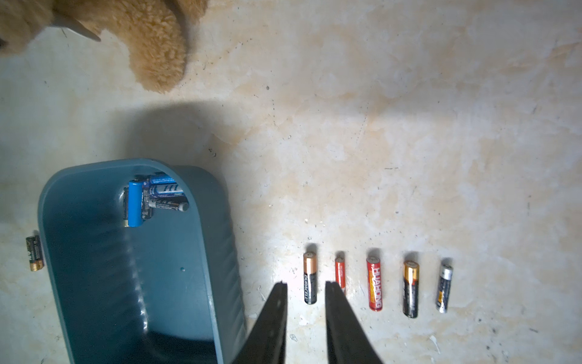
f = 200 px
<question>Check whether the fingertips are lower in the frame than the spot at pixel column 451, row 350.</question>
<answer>no</answer>
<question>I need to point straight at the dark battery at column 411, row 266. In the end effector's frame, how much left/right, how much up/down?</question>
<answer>right by 10.5 cm and down by 6.9 cm</answer>
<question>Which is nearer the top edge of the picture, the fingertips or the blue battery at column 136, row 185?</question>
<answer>the blue battery at column 136, row 185</answer>
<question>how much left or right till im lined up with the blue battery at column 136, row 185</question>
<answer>left by 18.1 cm</answer>
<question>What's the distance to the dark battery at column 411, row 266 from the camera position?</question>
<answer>19.6 cm</answer>
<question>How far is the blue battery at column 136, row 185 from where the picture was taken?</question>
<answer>22.4 cm</answer>
